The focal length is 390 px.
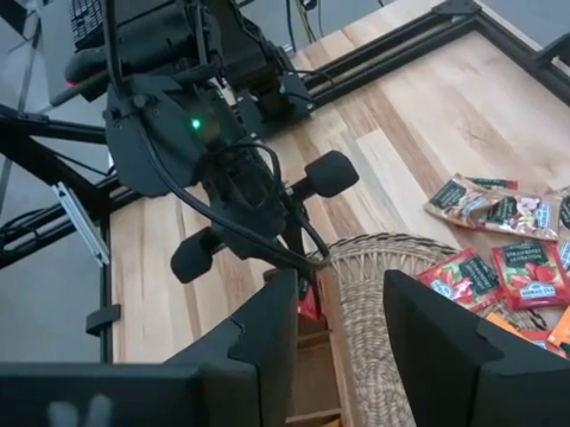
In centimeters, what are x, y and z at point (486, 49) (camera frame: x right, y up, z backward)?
(32.3, 26.4, -59.9)

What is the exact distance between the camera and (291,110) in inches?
25.90

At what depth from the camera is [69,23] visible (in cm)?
103.8

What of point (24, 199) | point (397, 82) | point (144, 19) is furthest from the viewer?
point (24, 199)

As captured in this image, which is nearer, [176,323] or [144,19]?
[144,19]

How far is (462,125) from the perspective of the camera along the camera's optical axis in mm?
543

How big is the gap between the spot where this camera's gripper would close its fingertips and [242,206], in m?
0.188

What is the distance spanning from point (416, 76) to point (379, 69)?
63 mm

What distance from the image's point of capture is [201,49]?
0.292m

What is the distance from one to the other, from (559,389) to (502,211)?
0.474 meters

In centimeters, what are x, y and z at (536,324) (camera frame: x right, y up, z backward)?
(26.1, -11.6, -38.4)

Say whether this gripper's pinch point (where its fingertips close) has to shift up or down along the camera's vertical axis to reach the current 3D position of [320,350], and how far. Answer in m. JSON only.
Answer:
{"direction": "down", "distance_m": 0.140}

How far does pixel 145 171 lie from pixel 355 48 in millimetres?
578

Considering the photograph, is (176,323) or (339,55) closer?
(176,323)

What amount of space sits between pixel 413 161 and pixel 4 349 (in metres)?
2.045

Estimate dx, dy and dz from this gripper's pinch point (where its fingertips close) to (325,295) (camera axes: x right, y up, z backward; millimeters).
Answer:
(31, -76, -332)

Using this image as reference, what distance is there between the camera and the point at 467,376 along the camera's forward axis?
60 mm

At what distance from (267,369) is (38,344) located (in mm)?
2061

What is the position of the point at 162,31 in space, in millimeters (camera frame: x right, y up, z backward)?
(-92, 138, -295)

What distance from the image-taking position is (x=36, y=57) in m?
3.439

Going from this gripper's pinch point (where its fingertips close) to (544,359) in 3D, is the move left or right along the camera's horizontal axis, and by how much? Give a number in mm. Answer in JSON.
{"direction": "right", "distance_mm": 24}

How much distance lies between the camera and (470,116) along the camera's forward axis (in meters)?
0.545

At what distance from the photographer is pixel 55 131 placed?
57.0 cm

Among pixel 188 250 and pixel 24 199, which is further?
pixel 24 199

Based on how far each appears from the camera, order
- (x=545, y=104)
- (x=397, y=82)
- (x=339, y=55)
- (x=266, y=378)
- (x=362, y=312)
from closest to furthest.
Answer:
(x=266, y=378) < (x=362, y=312) < (x=545, y=104) < (x=397, y=82) < (x=339, y=55)

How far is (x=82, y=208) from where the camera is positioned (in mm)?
659
